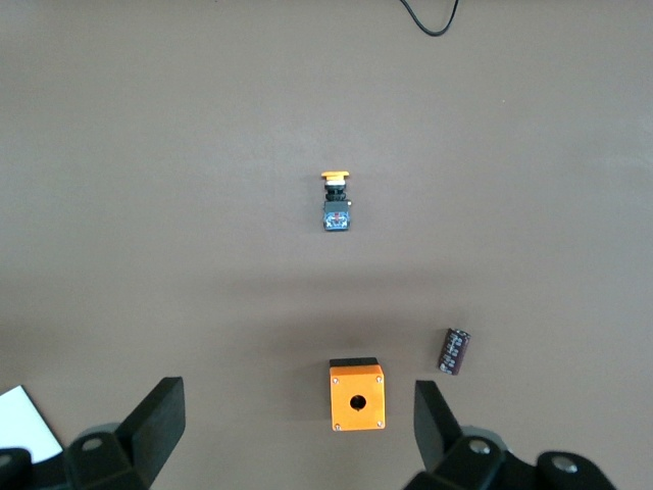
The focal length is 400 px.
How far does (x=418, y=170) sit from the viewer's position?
565 millimetres

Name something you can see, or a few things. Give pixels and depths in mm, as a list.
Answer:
- orange cube (356, 395): 529 mm
- small black cylinder (455, 350): 564 mm

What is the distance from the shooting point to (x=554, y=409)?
602mm

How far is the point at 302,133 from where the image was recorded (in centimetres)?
55.6

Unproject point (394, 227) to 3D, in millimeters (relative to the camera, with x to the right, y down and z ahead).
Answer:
(94, -28, 572)

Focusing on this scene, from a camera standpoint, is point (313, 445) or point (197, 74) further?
point (313, 445)

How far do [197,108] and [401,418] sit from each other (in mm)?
542

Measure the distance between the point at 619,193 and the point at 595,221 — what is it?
0.053m

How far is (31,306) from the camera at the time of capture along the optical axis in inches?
22.38

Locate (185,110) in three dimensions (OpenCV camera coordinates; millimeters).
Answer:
(-201, -190, 549)

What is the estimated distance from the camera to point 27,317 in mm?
570

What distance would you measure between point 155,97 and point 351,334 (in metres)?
0.437

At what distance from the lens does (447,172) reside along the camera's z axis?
0.566 metres

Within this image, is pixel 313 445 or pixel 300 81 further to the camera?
pixel 313 445

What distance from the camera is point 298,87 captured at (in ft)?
1.806

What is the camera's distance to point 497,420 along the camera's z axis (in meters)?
0.601

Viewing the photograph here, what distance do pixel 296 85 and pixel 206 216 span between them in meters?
0.224

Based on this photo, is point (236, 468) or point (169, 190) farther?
point (236, 468)
